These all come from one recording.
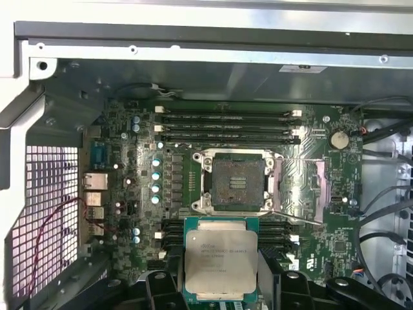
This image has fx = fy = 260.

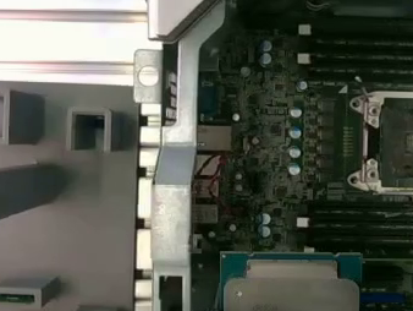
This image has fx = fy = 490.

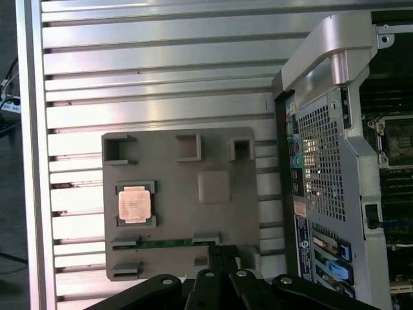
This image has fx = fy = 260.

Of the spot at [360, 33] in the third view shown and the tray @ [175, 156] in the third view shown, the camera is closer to the spot at [360, 33] in the third view shown.
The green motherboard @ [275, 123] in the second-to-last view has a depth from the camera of 0.35 m.
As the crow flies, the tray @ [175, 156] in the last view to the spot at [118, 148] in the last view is 0.08 m.
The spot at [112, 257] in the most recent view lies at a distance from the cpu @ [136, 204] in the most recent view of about 0.09 m.
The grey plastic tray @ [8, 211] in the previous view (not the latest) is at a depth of 0.31 m.
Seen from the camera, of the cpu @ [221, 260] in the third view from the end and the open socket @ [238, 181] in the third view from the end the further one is the open socket.
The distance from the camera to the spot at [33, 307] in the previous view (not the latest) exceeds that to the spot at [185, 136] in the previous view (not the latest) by 0.14 m.
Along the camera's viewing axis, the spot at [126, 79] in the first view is 0.21 m out.
